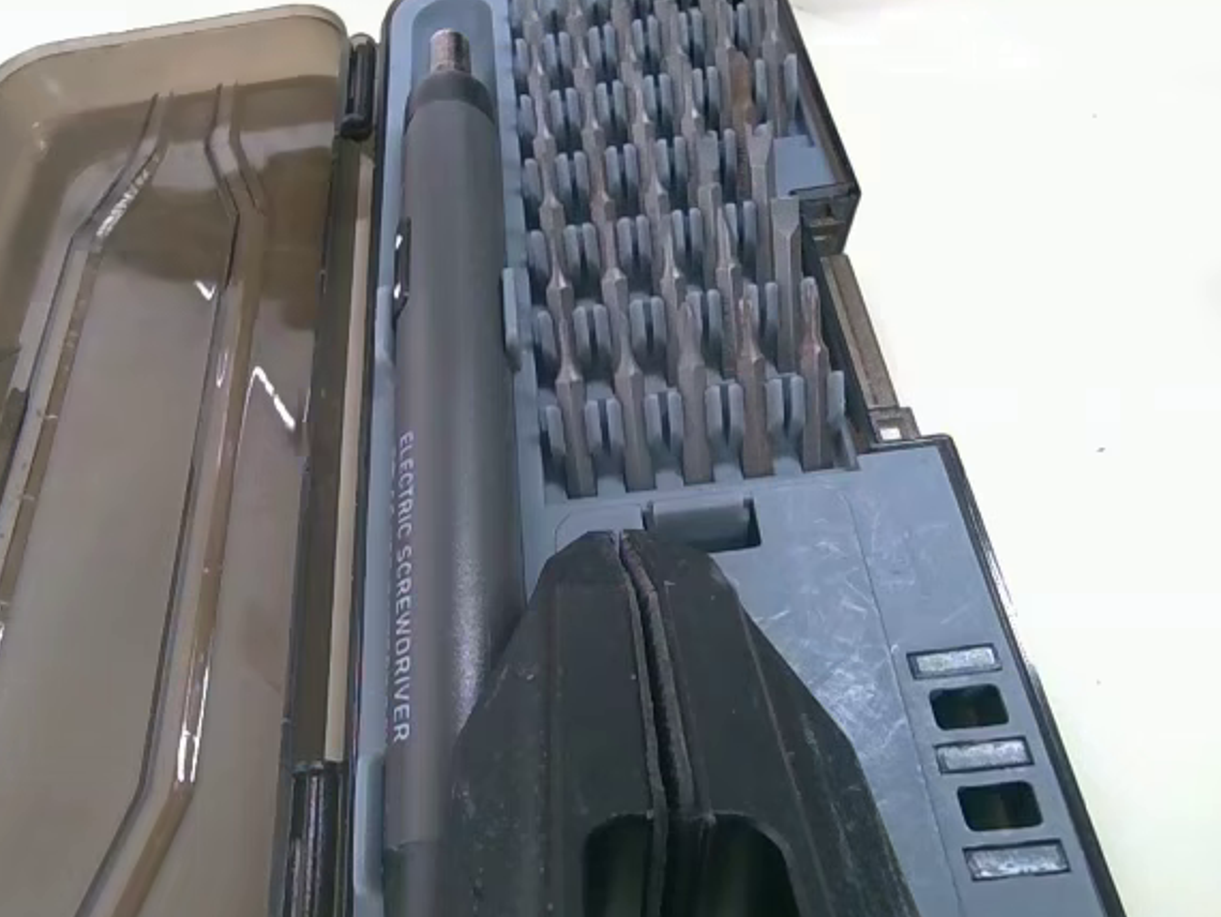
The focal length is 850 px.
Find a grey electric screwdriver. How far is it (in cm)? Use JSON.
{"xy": [435, 429], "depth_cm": 10.8}
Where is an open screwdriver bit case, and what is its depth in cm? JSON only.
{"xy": [879, 622], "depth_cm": 9.7}
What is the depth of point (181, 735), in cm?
11.7
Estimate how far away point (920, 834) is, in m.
0.09
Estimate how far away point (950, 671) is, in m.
0.09
